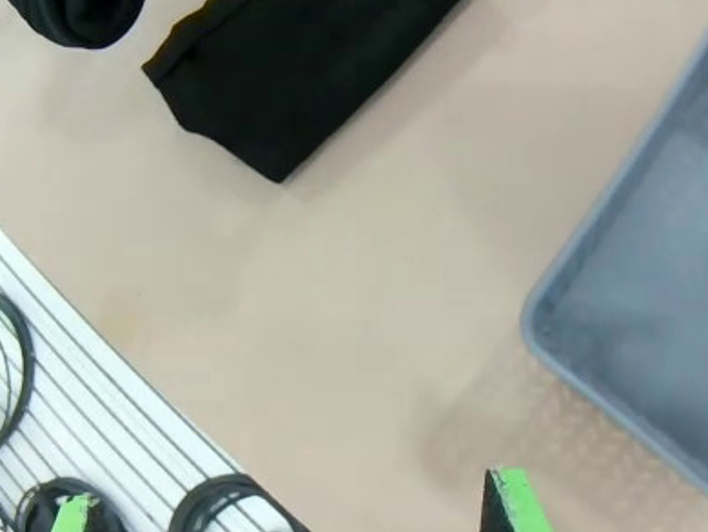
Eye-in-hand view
[INFO] the spot at pixel <35, 246> range from camera (centimeters): 59.3
[INFO] the spot at pixel <570, 162> z-depth (centimeters): 46.1
[INFO] relative depth the spot at pixel <198, 78> wrt the spot at pixel <583, 247> (centimeters): 12.2
[INFO] camera range to the spot at pixel <262, 360> (centimeters): 51.1
[INFO] the spot at pixel <164, 267> distance from viewpoint (centimeters): 54.6
[INFO] the spot at pixel <596, 124> camera range (centimeters): 45.8
[INFO] real distance the spot at pixel <570, 162> to the spot at pixel <198, 78> (centimeters): 29.2
